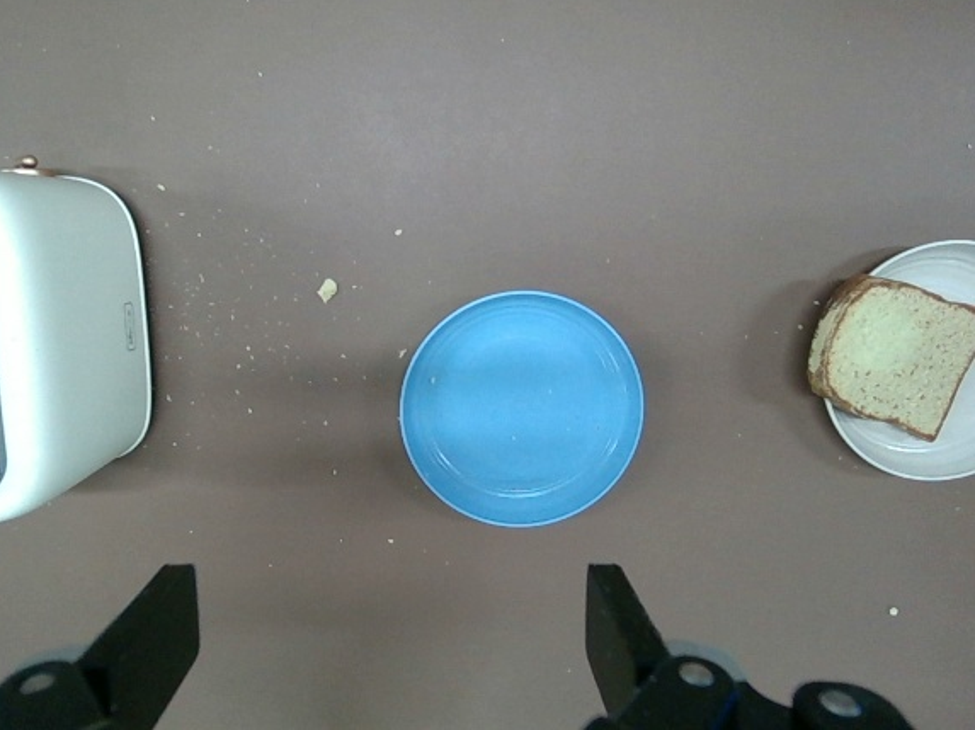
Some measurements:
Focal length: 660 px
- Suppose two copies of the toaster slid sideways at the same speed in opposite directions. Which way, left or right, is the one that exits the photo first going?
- Left
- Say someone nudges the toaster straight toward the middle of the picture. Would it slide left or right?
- Right
